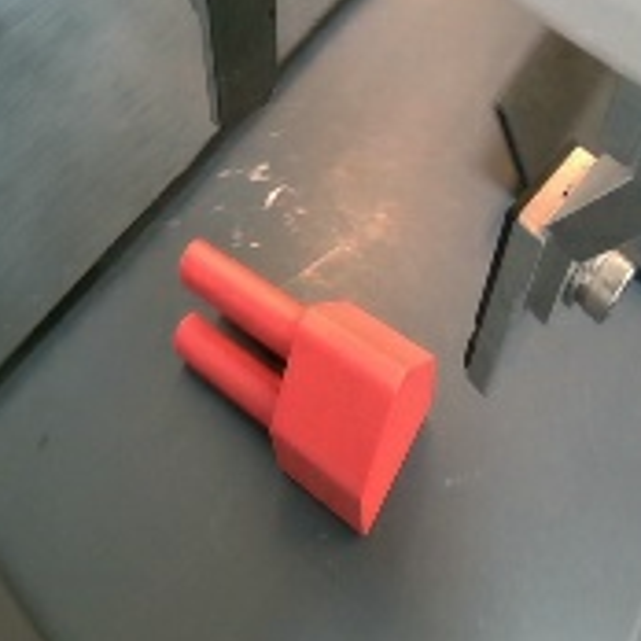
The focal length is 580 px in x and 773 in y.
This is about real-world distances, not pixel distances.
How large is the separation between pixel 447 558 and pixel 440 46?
0.749 feet

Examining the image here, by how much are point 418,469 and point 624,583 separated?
82mm

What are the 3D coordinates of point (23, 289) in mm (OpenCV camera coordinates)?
(-132, -10, 254)

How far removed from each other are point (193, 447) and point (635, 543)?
17.6cm

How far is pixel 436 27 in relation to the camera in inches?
13.79

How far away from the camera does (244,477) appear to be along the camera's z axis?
0.769 ft

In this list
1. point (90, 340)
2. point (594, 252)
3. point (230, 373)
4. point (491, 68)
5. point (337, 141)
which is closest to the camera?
point (594, 252)

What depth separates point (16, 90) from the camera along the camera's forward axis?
0.829 ft

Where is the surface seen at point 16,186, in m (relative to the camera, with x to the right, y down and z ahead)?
(-0.134, -0.044, 0.253)

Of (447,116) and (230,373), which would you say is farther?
(447,116)

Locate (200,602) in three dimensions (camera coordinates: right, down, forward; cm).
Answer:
(-4.5, 7.9, 21.4)

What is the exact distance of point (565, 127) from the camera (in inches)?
11.71

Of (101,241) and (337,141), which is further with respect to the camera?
(337,141)

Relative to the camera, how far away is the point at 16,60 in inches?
9.96

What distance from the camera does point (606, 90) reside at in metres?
0.313

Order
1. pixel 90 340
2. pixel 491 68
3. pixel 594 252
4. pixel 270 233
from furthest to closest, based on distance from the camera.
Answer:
1. pixel 491 68
2. pixel 270 233
3. pixel 90 340
4. pixel 594 252

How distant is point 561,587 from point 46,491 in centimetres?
20.4

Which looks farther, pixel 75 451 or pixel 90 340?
pixel 90 340

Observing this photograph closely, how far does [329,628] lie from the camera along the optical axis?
0.209 metres

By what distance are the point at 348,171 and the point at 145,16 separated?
0.116m

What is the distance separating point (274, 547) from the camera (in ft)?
0.729

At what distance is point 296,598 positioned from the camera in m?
0.214

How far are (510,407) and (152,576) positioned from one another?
0.153 metres
